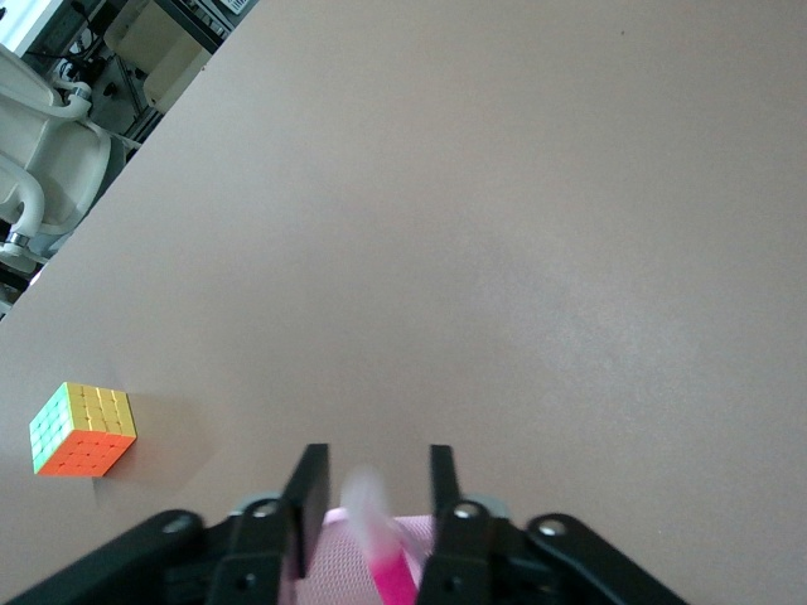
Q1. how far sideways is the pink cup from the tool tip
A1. Probably 0.7 inches to the left.

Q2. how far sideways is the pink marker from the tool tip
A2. Probably 0.1 inches to the right.

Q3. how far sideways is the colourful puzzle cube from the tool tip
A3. Probably 10.7 inches to the left.

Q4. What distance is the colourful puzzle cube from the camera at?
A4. Close to 16.6 inches.

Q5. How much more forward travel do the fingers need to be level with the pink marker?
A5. Estimated 1.0 inches.

